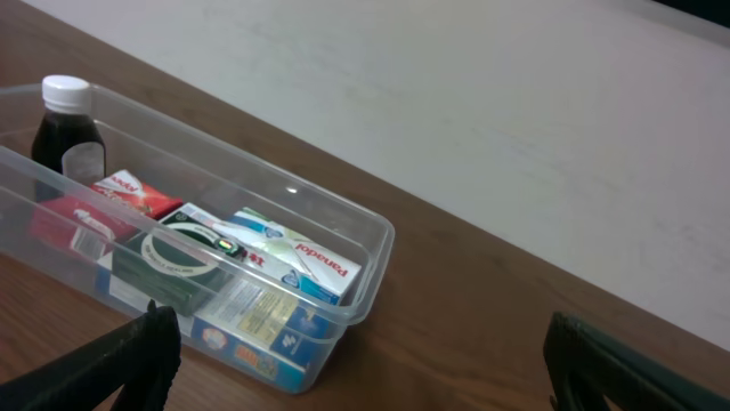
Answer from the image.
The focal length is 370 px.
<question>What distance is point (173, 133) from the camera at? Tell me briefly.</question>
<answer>In this image, the depth of point (173, 133) is roughly 0.344 meters.</answer>
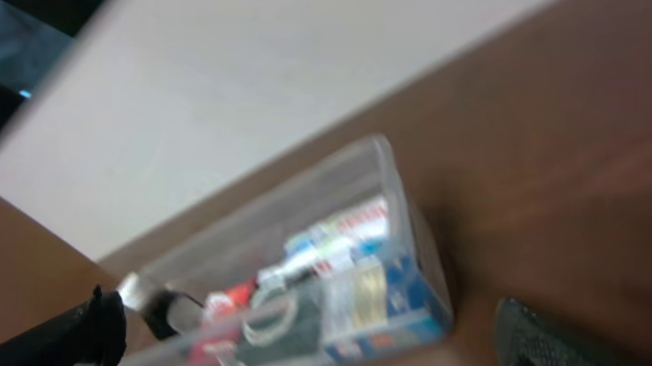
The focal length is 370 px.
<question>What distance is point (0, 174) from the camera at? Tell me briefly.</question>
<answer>In this image, the depth of point (0, 174) is roughly 0.882 meters.</answer>
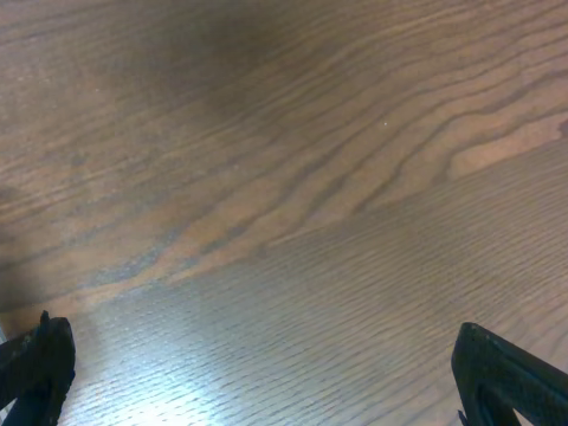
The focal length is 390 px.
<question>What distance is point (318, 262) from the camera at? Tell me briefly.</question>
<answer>In this image, the depth of point (318, 262) is roughly 0.280 meters.</answer>
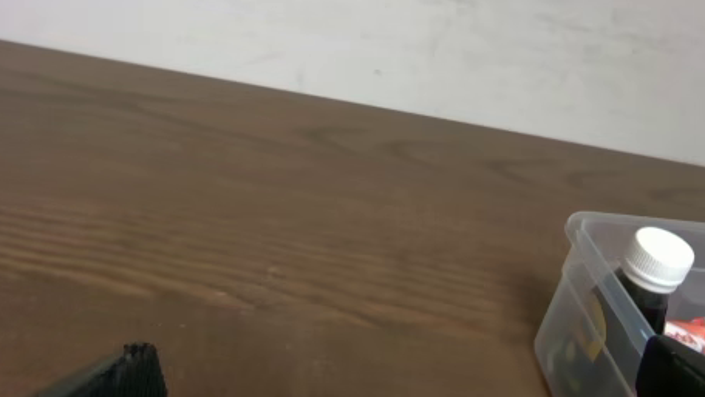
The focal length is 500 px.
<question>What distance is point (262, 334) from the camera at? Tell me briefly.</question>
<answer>In this image, the depth of point (262, 334) is roughly 0.308 meters.</answer>
